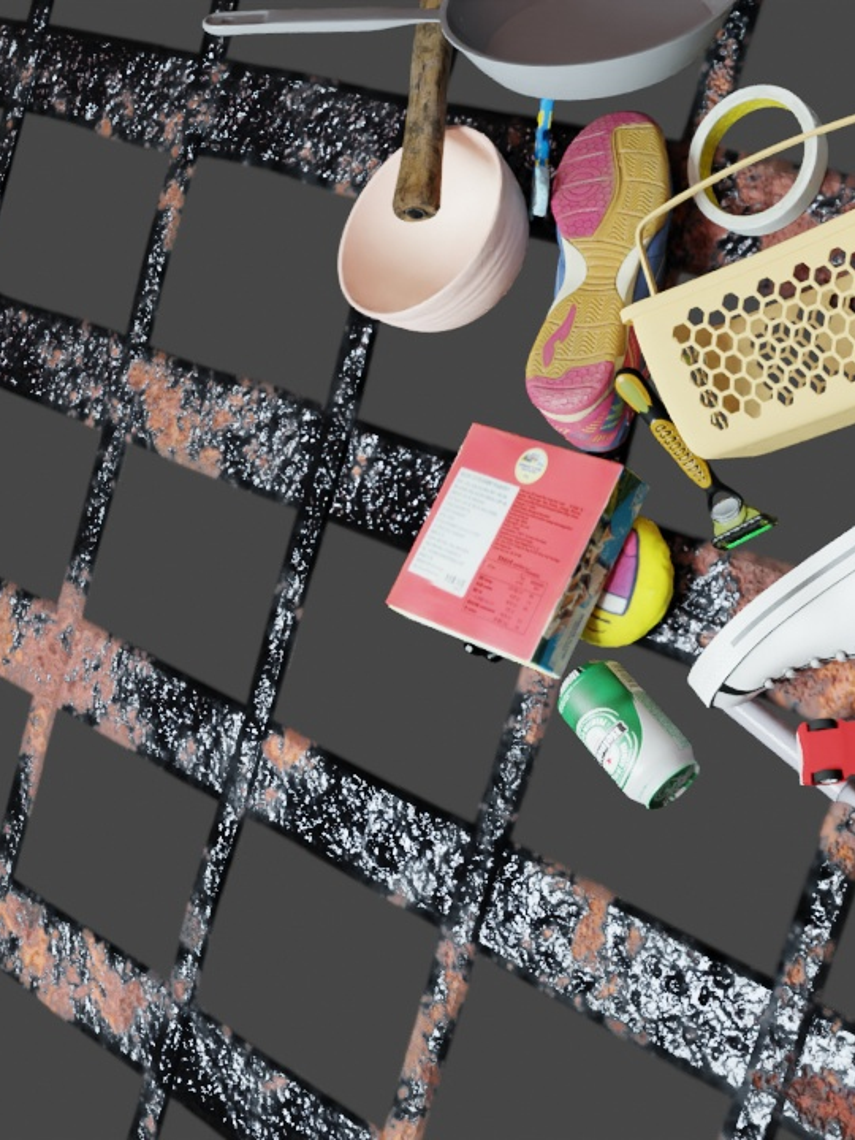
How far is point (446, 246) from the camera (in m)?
0.995
